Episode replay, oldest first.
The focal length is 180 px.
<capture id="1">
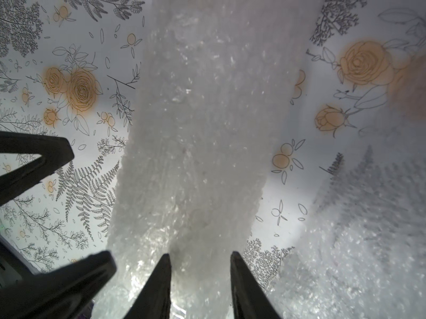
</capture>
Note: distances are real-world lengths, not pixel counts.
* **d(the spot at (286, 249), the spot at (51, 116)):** 0.283 metres.
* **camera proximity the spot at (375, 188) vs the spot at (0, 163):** The spot at (375, 188).
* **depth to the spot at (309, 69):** 0.141 metres.
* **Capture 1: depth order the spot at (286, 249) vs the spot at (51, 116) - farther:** The spot at (51, 116).
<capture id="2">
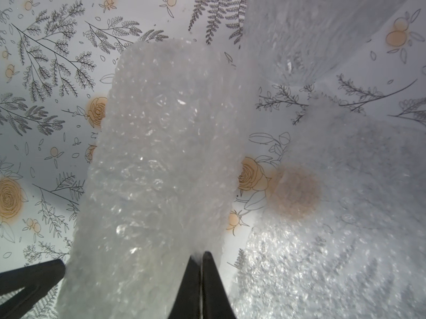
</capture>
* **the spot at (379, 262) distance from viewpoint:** 0.142 metres.
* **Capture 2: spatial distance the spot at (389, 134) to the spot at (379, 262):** 0.089 metres.
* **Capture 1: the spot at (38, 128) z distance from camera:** 0.201 metres.
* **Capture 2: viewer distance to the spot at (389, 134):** 0.143 metres.
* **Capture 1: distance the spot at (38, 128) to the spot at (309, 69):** 0.292 metres.
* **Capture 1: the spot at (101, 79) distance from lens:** 0.177 metres.
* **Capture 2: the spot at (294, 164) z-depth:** 0.149 metres.
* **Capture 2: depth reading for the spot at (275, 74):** 0.151 metres.
